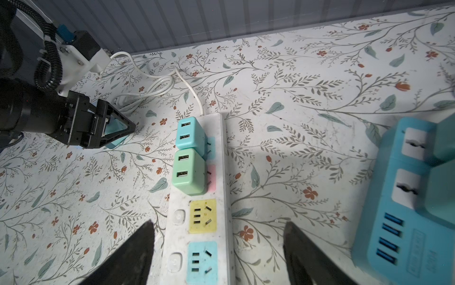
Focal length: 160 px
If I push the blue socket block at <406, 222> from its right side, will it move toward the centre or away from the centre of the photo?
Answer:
toward the centre
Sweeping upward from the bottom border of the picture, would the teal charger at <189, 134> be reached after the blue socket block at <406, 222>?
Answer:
yes
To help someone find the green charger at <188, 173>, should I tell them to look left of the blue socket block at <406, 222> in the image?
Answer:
yes
